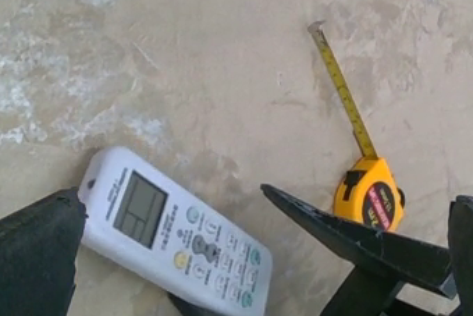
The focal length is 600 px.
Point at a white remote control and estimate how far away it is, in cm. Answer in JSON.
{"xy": [156, 230], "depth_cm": 29.1}
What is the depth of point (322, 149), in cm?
42.0
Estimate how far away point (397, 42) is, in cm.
49.4
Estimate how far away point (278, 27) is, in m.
0.389
